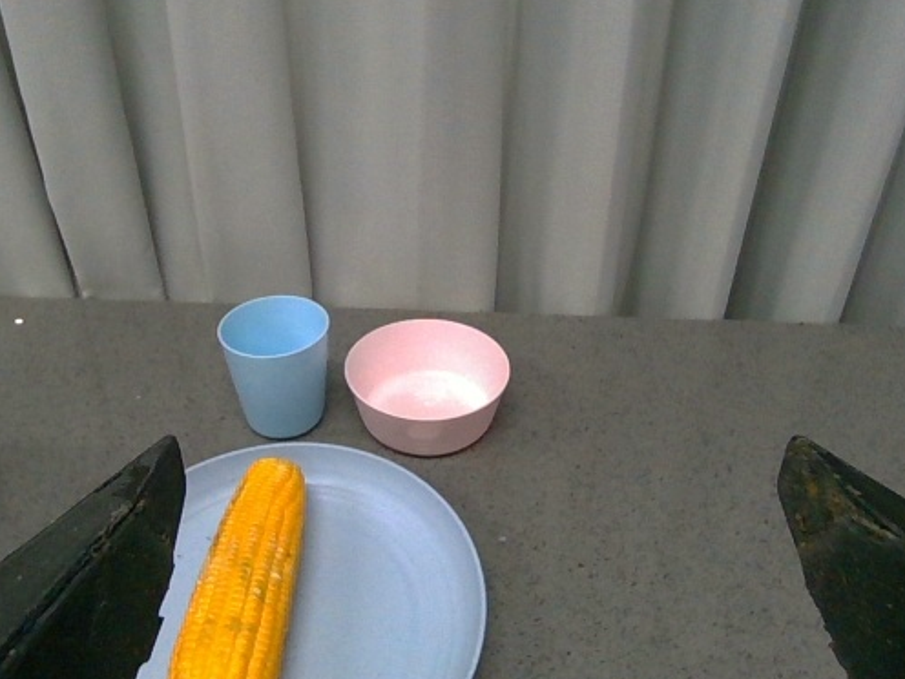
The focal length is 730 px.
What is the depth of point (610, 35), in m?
0.55
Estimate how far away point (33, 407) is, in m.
0.56
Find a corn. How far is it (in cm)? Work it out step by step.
Location: (239, 584)
Opposite edges: (198, 583), (293, 601)
Size in the image = √((293 - 198)² + (601 - 583)²) = 97 px
Actual size ≈ 4.9 cm
Distance from the camera = focal length × actual size / size in the image = 730 × 4.9 / 97 = 36.9 cm
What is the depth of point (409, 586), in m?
0.41
